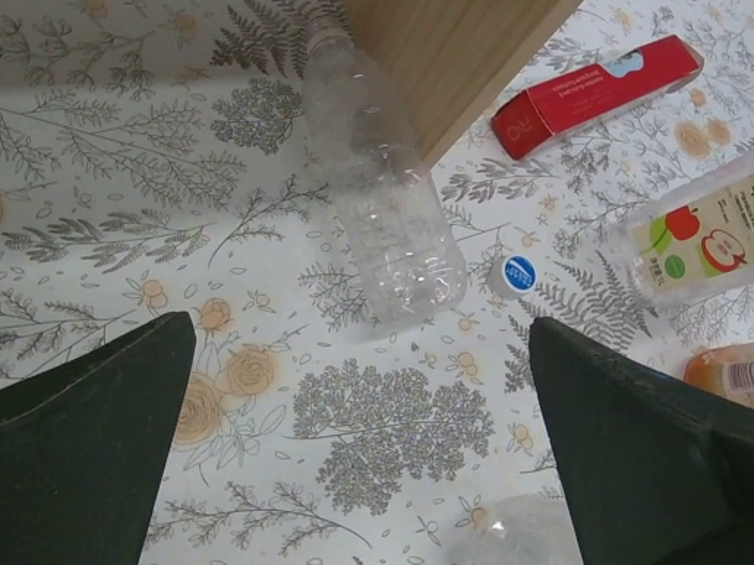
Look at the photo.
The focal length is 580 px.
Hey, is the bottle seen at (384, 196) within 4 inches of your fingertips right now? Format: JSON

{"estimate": false}

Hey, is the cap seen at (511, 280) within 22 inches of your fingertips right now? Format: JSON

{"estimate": true}

